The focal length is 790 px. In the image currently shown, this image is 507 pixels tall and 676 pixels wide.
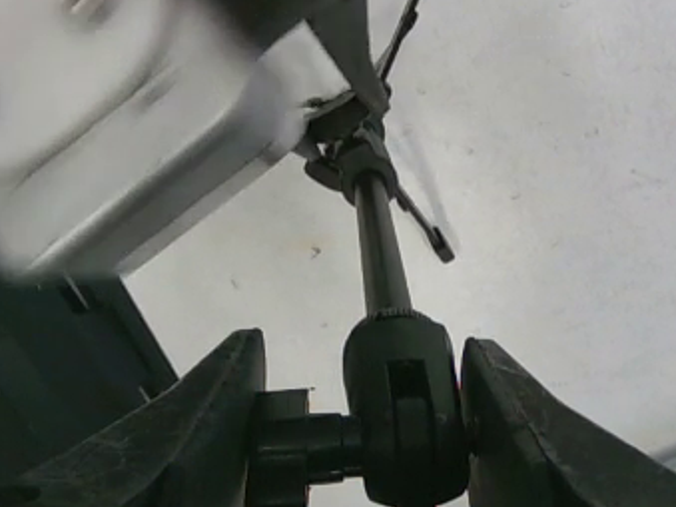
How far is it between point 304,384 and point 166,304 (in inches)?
3.76

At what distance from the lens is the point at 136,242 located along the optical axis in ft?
0.361

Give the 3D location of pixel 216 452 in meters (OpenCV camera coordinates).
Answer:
(-0.015, 0.024, 0.096)

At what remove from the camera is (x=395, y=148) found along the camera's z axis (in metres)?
0.425

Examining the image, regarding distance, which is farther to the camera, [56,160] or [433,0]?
[433,0]

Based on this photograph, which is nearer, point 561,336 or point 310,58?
point 310,58

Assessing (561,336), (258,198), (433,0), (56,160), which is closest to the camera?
(56,160)

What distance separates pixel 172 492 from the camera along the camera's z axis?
0.253ft

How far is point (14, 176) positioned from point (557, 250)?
1.292 feet

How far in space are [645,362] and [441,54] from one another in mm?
235

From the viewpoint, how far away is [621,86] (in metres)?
0.417

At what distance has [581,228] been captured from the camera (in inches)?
17.64

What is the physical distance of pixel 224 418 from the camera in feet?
0.339

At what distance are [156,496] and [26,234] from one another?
0.040 meters

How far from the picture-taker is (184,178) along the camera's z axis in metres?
0.100

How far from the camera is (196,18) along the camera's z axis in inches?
3.58

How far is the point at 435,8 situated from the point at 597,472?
13.79 inches

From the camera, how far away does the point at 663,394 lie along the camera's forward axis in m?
0.496

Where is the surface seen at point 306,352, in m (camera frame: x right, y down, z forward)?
(-0.019, 0.059, 0.471)

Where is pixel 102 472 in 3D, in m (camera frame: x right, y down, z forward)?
(-0.024, 0.022, 0.082)

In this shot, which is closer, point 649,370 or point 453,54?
point 453,54

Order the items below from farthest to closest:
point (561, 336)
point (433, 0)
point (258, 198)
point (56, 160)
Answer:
point (561, 336), point (258, 198), point (433, 0), point (56, 160)
